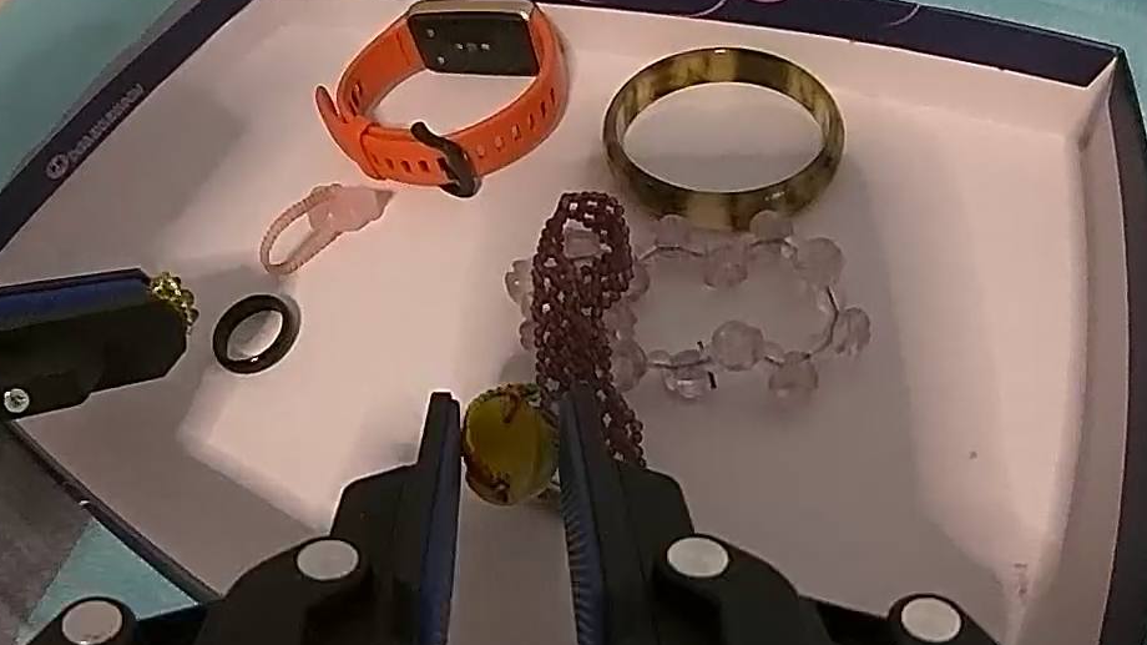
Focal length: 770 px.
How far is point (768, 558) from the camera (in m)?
0.121
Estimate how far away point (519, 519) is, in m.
0.138
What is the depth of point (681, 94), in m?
0.208
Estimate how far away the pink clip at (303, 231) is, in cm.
21.4
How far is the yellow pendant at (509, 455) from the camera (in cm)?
13.4
